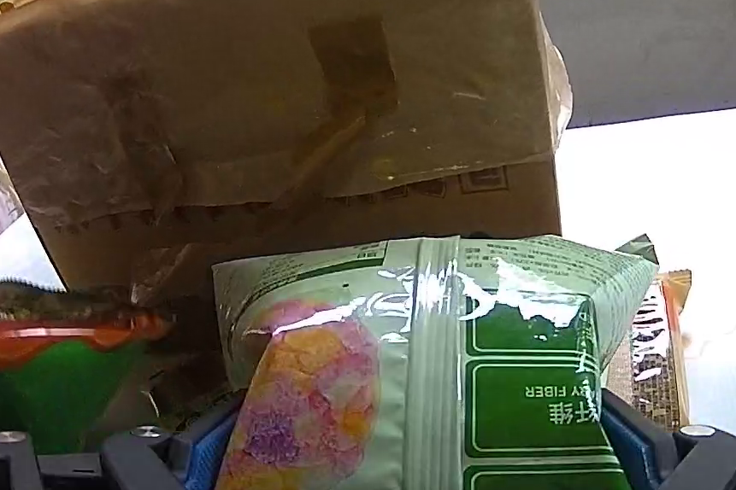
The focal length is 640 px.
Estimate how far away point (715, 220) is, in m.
0.357
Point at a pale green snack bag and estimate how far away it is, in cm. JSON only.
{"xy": [416, 425], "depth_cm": 10.0}
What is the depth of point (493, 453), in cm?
9.8
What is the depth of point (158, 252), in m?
0.311
